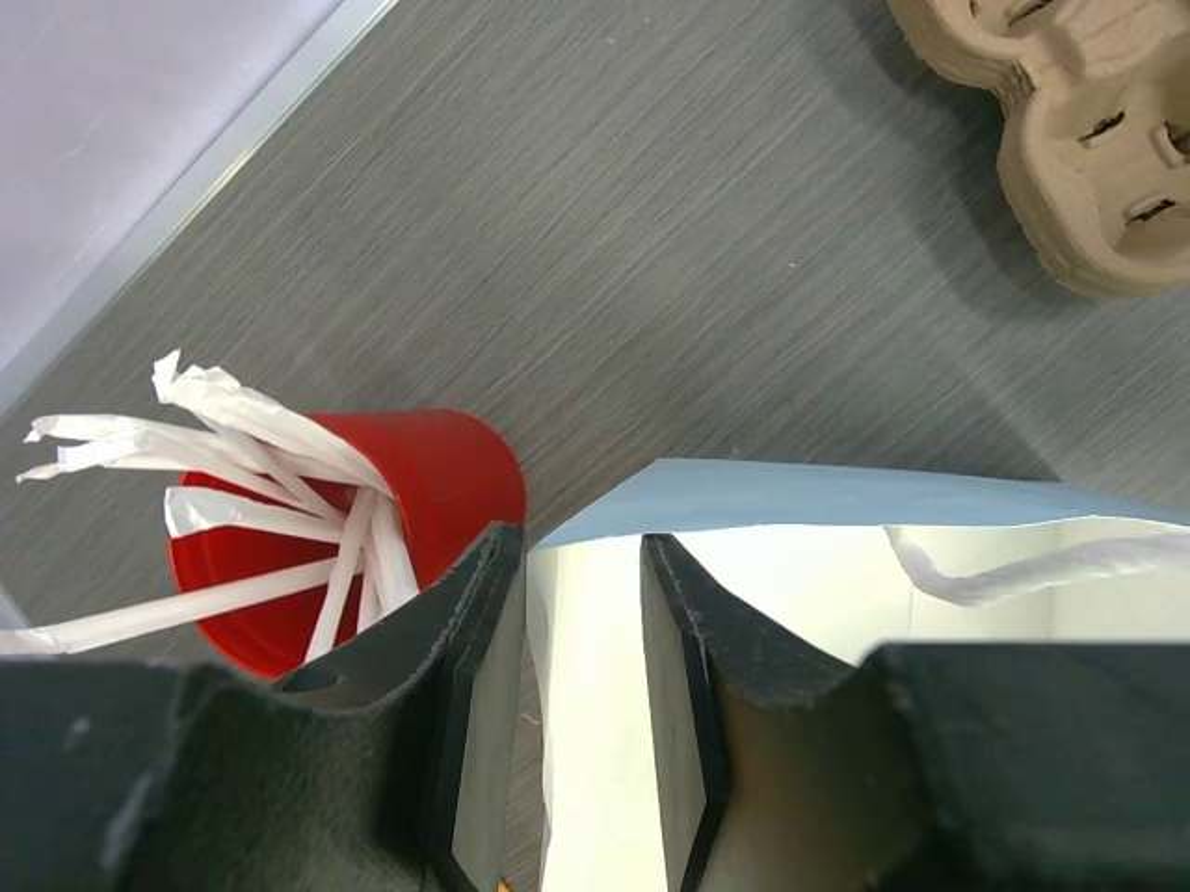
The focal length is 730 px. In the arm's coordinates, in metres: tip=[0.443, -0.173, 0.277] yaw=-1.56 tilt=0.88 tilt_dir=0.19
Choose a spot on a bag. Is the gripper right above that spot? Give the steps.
Bag: at (837, 552)
Where the gripper would land: (681, 475)
Error right in the picture ≈ 0.083 m
Error up in the picture ≈ -0.039 m
Picture right, in the arm's axes = (cos(yaw), sin(yaw)) = (cos(-1.56), sin(-1.56)) = (0.011, -1.000)
Picture up, in the arm's axes = (-sin(yaw), cos(yaw)) = (1.000, 0.011)
Move = error right × picture right + error up × picture up = 0.083 × (0.011, -1.000) + (-0.039) × (1.000, 0.011) = (-0.038, -0.083) m
New position = tip + move = (0.443, -0.173) + (-0.038, -0.083) = (0.405, -0.256) m
Distance to move = √((-0.038)² + (-0.083)²) = 0.091 m
Lined up (within 0.02 m)? 0.091 ≥ 0.02, so no
